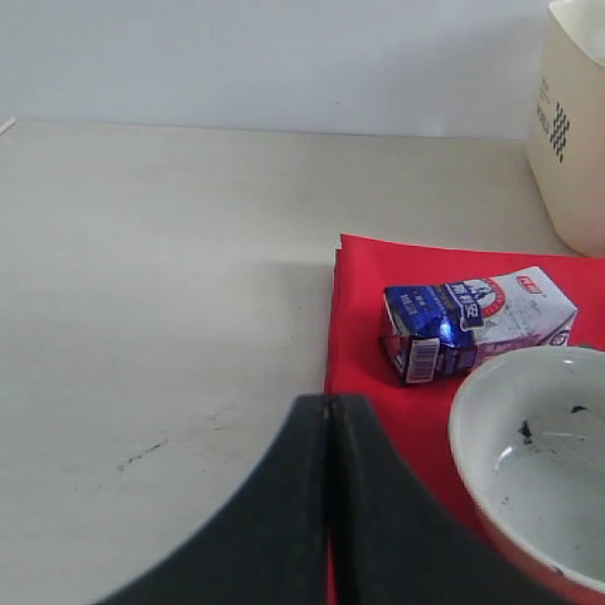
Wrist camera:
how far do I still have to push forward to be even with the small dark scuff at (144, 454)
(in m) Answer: 0.169
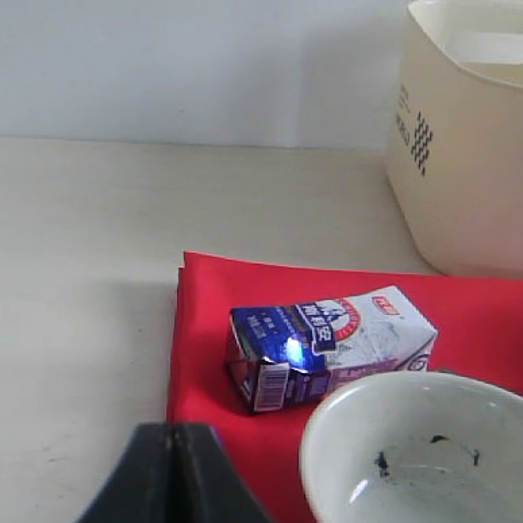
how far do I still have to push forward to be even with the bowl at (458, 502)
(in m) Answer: 0.155
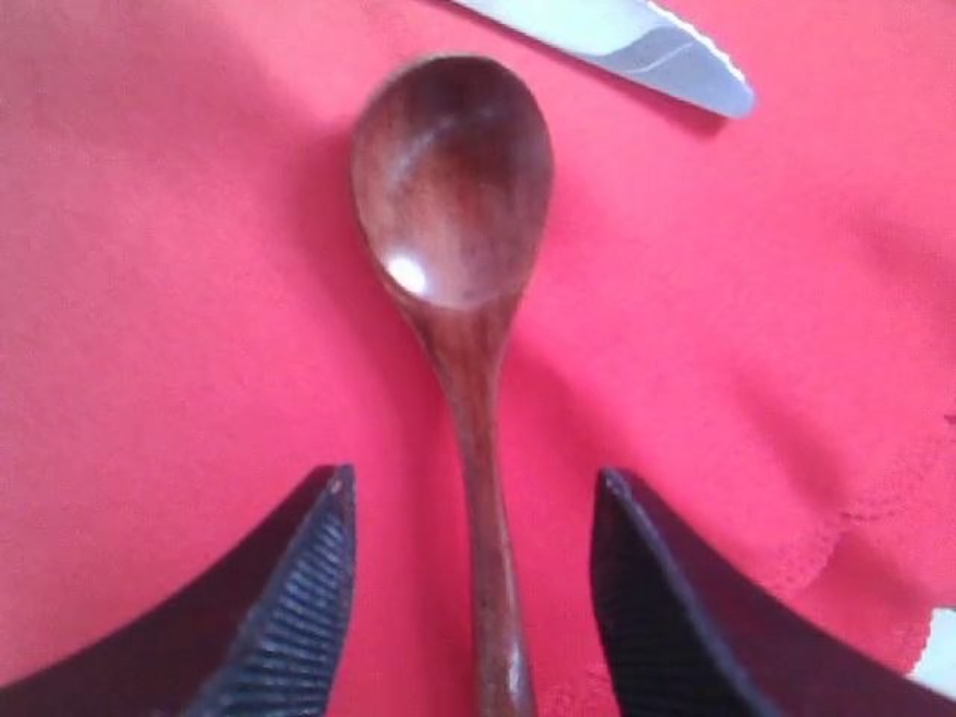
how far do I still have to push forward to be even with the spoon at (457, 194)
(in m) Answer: 0.048
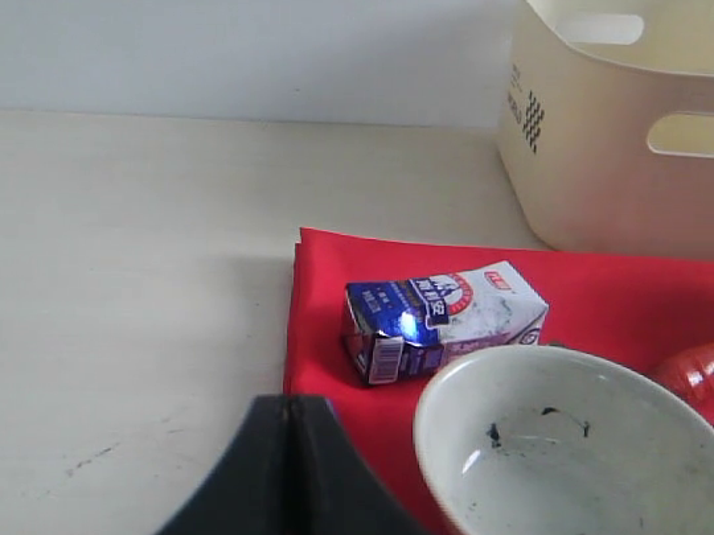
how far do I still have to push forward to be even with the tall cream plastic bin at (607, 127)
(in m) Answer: 0.315
